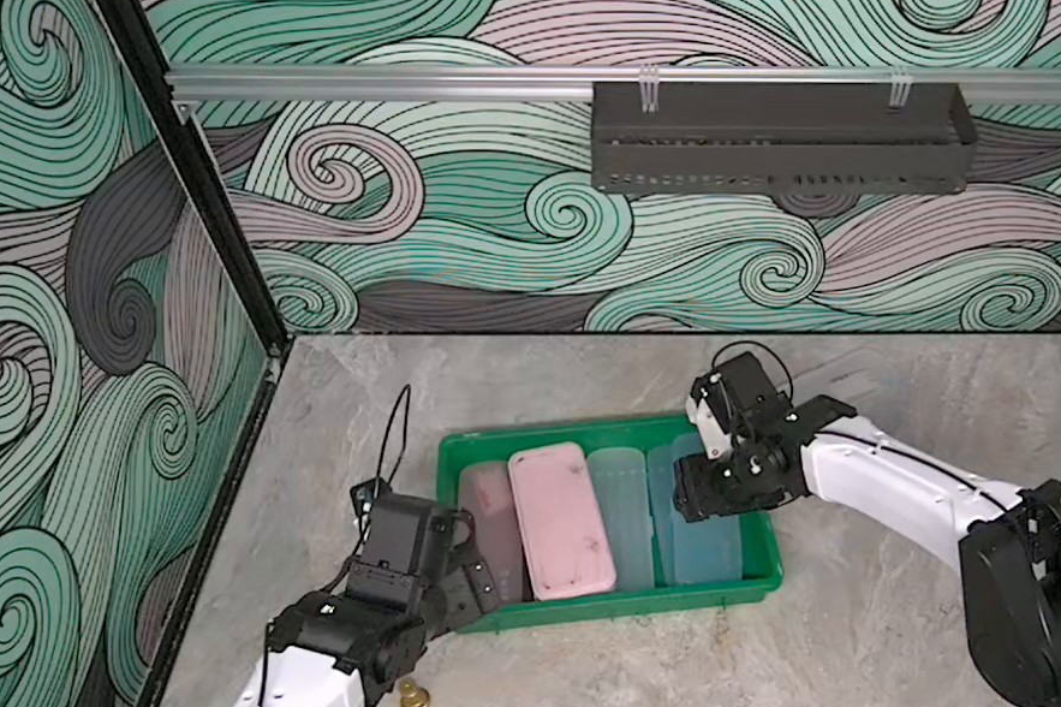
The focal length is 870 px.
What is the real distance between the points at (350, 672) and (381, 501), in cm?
13.6
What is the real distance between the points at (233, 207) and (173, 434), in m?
0.30
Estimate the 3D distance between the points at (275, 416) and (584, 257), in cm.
45.6
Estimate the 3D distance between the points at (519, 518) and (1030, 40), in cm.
76.9
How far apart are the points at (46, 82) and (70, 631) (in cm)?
52.2
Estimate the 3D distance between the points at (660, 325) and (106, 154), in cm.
69.6
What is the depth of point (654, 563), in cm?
99.2
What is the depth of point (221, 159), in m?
1.06
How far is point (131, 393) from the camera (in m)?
0.95
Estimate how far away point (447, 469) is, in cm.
102.3
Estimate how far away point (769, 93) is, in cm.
96.4
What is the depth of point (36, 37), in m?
0.80
